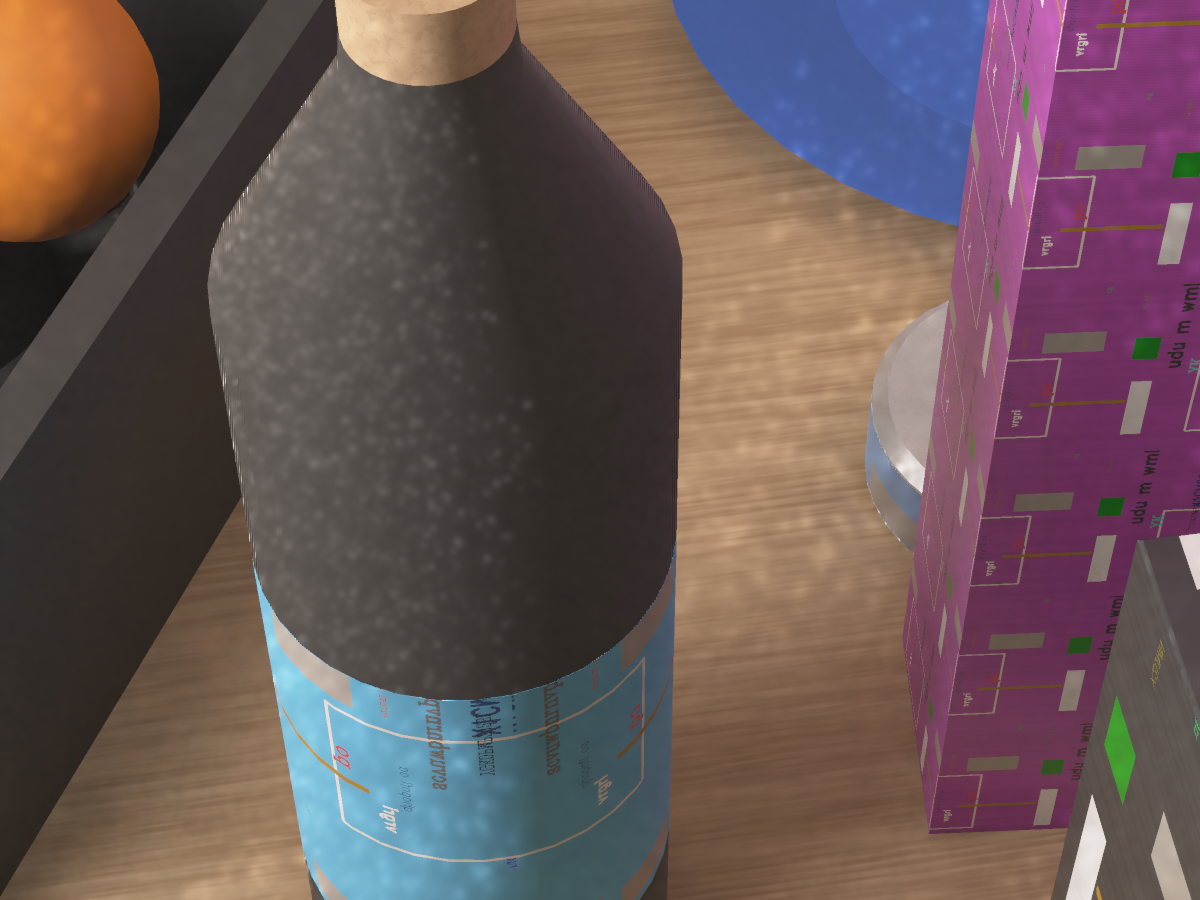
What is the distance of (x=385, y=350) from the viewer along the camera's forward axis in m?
0.492

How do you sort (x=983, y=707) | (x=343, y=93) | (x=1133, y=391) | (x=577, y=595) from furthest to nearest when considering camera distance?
(x=983, y=707)
(x=1133, y=391)
(x=577, y=595)
(x=343, y=93)

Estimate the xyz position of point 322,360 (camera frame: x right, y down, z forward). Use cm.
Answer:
(-4.9, -1.6, 49.7)

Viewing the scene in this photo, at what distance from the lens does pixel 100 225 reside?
811 mm

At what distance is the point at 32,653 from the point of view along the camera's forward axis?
68.4 cm

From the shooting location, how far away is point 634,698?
59.1cm

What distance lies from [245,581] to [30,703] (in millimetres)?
92

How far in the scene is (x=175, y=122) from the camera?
0.821 m

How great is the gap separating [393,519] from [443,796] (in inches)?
3.73

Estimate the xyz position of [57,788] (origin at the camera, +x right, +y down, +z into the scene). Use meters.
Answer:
(-0.138, 0.086, 0.723)

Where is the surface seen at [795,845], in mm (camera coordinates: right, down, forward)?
(49, 100, 717)

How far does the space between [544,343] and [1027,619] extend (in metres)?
0.192

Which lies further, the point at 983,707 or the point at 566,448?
the point at 983,707

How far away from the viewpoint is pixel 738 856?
0.715 metres

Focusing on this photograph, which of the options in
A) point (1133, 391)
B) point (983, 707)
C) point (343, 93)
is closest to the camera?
point (343, 93)

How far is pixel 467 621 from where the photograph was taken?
0.539 meters

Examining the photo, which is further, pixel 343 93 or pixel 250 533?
pixel 250 533

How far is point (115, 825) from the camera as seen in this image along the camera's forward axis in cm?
72.2

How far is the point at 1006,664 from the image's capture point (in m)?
0.658

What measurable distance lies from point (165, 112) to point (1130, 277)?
356mm

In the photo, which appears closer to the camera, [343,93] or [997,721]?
[343,93]

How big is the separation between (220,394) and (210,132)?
0.254 feet

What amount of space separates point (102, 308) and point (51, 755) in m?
0.120
